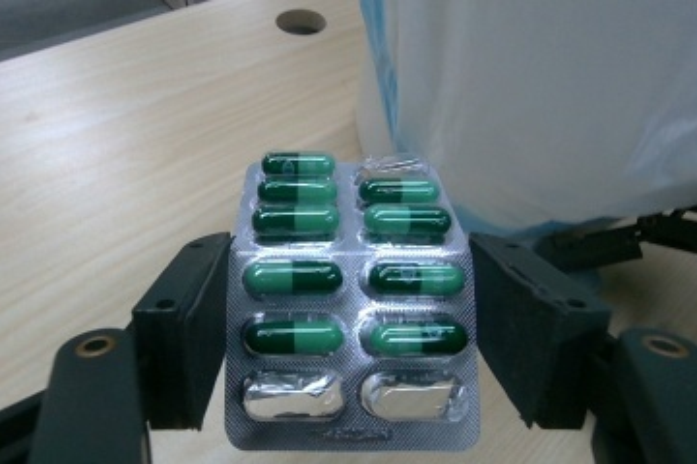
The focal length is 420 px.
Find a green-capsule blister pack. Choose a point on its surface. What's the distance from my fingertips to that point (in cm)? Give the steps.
Where the fingertips would meet: at (351, 260), depth: about 11.4 cm
Green-capsule blister pack: at (353, 366), depth: about 8.8 cm
Forward = object depth - fingertip depth = 8.8 - 11.4 = -2.6 cm
Right of the fingertips: about -0.2 cm
Down from the fingertips: about 2.1 cm
Straight-line distance = sqrt(forward^2 + right^2 + down^2) = sqrt((-2.6)^2 + (-0.2)^2 + 2.1^2) = 3.3 cm
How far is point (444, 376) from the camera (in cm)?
8.7
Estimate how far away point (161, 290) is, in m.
0.075
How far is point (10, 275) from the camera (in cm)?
23.5
